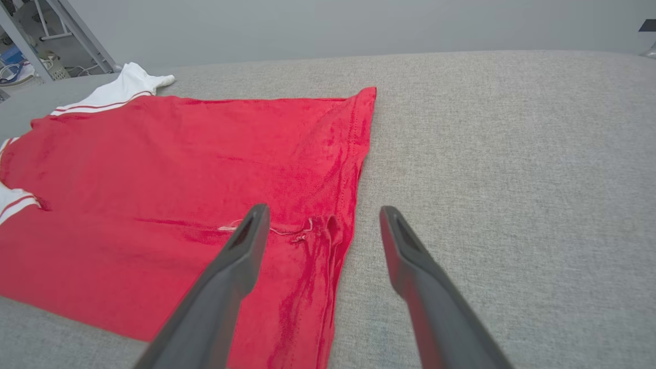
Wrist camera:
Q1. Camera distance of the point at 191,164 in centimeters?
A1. 25.4 cm

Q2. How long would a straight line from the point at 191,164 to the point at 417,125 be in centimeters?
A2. 20.8 cm

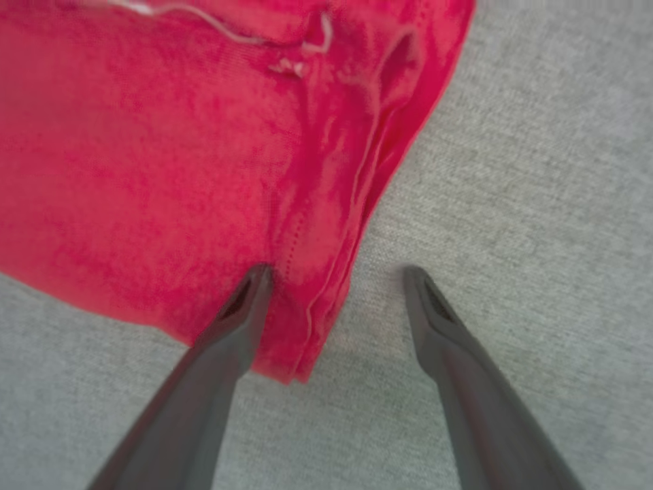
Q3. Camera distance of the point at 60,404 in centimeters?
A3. 12.4 cm

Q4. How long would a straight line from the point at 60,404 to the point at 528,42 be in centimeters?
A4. 19.4 cm

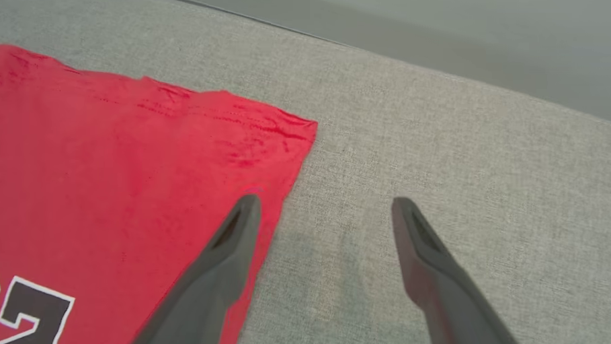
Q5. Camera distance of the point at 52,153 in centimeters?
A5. 22.9 cm

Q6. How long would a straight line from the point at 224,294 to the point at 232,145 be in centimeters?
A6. 16.3 cm

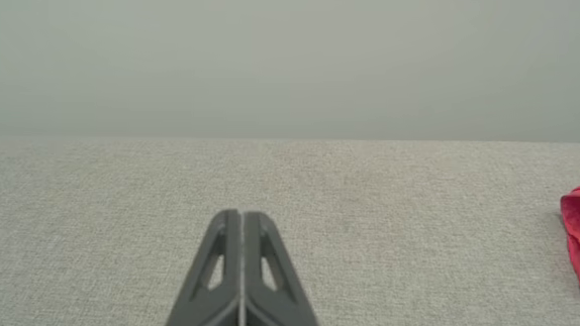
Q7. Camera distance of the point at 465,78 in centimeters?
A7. 67.5 cm

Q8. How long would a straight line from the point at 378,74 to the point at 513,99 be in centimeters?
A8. 17.6 cm

